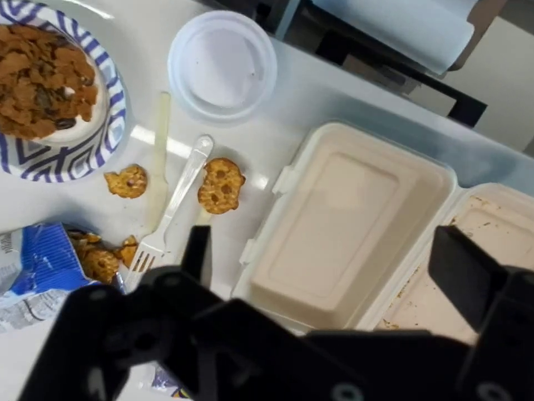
### Test: the white lid at pixel (221, 54) width greater than 4 centimetres?
yes

### Test: the cookie at pixel (218, 191) width greater than 1 centimetre?
yes

### real length of the cookie at pixel (218, 191)?
Estimated 5.8 centimetres.

### Tell me the distance between the camera and the cookie at pixel (218, 191).
That's 39.6 centimetres.

### How far off is the white lid at pixel (221, 54) from whoever took this picture?
35.1 centimetres from the camera.

